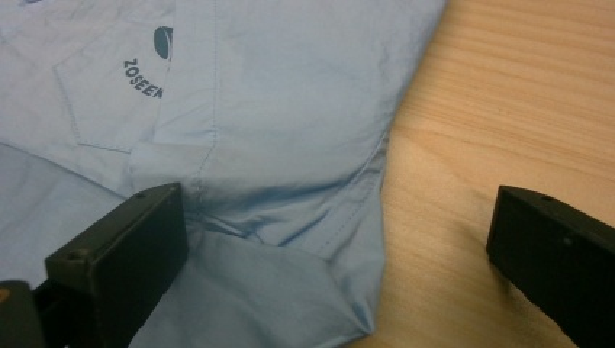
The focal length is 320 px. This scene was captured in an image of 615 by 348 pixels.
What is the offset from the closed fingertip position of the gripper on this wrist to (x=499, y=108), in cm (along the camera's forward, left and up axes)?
(0.8, -6.5, 3.2)

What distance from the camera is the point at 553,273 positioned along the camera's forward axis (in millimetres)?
65

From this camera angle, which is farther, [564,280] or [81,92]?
[81,92]

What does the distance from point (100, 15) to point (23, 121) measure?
5.6 centimetres

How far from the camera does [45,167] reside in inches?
3.86

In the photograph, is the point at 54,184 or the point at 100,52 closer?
the point at 54,184

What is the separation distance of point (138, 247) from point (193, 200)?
0.02 meters

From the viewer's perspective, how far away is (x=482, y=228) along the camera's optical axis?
0.325 feet

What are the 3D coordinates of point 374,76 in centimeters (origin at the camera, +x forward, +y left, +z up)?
(9.9, -2.1, 3.1)

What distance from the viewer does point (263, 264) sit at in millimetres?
82

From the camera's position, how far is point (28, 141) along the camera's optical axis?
3.97 inches

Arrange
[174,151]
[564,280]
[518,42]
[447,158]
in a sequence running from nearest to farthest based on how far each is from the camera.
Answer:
[564,280] < [174,151] < [447,158] < [518,42]

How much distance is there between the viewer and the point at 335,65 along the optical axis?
10.0 centimetres

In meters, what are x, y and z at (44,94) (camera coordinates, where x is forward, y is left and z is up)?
(0.109, 0.091, 0.027)

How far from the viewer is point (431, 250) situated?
96 mm

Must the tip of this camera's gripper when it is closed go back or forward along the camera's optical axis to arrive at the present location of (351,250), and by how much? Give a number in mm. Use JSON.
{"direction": "back", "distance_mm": 29}

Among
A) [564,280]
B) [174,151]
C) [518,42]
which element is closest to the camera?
[564,280]

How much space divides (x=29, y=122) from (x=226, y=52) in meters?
0.07

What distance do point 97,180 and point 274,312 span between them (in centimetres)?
6.6

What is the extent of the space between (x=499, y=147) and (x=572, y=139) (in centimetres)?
2.8

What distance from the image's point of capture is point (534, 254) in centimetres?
7.0

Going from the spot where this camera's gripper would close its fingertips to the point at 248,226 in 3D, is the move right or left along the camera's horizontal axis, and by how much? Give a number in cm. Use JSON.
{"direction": "left", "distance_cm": 2.5}

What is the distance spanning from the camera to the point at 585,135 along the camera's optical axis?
0.12 m

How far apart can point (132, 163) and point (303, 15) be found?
7.2 centimetres

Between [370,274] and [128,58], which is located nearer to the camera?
[370,274]

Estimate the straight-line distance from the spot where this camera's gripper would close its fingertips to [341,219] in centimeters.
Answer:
2.7

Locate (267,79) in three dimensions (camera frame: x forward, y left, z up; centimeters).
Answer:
(10.1, 1.3, 3.0)
